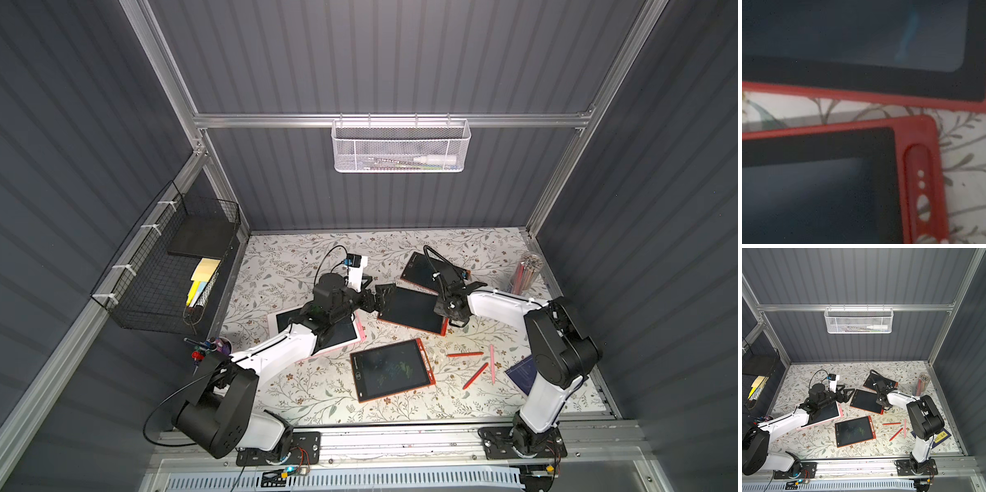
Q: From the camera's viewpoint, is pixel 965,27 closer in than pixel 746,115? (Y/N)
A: Y.
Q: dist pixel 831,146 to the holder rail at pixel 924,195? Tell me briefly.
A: Close to 3.8 cm.
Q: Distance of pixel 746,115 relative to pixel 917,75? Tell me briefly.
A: They're about 6.7 cm apart.
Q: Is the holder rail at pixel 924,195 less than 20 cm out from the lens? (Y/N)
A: Y.
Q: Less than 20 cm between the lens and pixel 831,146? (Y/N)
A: Y.
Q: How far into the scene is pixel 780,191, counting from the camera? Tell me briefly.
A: About 12.7 cm.
